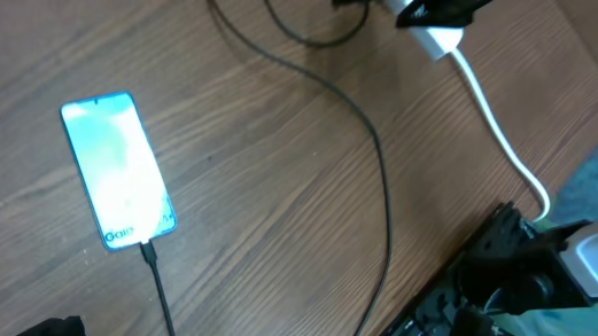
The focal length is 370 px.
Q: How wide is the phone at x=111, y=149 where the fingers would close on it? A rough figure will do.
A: It measures about 7 centimetres.
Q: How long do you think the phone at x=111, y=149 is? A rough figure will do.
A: Around 16 centimetres, longest side.
